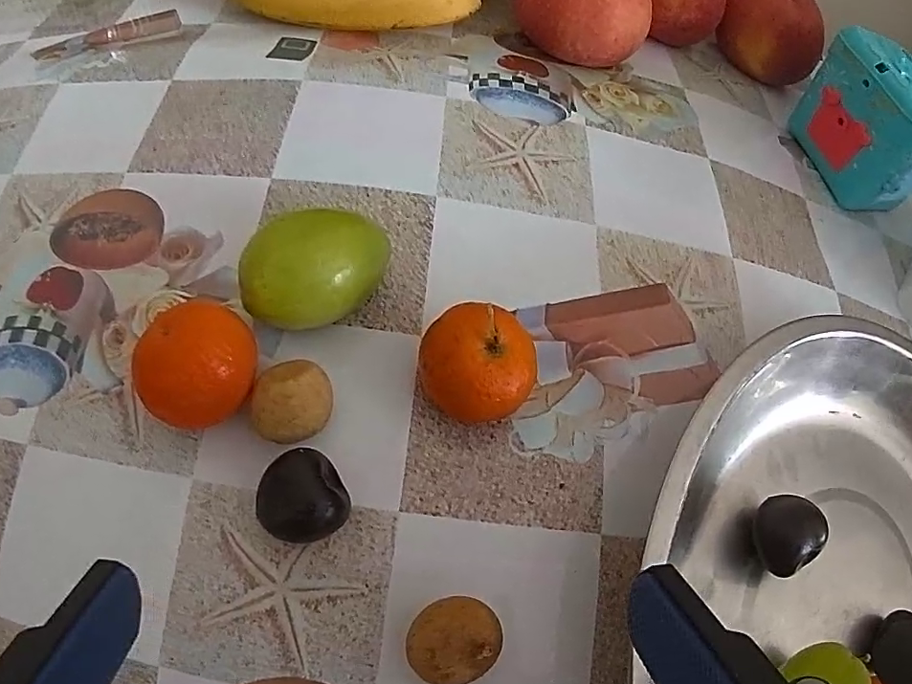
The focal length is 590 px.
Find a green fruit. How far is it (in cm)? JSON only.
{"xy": [312, 265], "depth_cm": 17.4}
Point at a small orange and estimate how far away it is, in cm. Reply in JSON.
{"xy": [195, 355], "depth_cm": 16.3}
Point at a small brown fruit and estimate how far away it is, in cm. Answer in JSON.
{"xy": [291, 394], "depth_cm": 17.0}
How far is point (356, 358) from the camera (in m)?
0.198
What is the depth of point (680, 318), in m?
0.208
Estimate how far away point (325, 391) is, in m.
0.177
